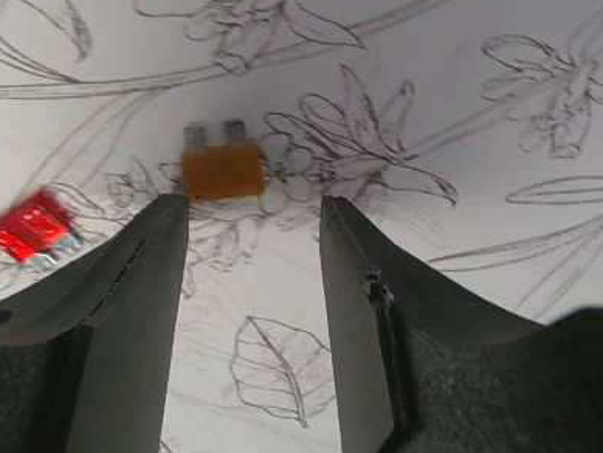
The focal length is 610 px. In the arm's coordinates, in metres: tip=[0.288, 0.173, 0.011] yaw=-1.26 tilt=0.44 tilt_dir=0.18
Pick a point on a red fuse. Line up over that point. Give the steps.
Red fuse: pixel (34, 227)
Going straight down, the gripper lands at: (238, 202)
Offset right in the image ~ -0.050 m
Offset up in the image ~ -0.004 m
Image right, in the arm's axes = (cos(yaw), sin(yaw)) = (cos(-1.26), sin(-1.26)) = (0.306, -0.952)
Image up, in the arm's axes = (-sin(yaw), cos(yaw)) = (0.952, 0.306)
Move = offset right * image right + offset up * image up = -0.050 * (0.306, -0.952) + (-0.004) * (0.952, 0.306) = (-0.019, 0.046) m
New position = tip + move = (0.288, 0.173) + (-0.019, 0.046) = (0.269, 0.219) m
Distance to move = sqrt((-0.019)**2 + 0.046**2) = 0.050 m
Lined up to begin with (within 0.02 m)? 0.050 >= 0.02, so no
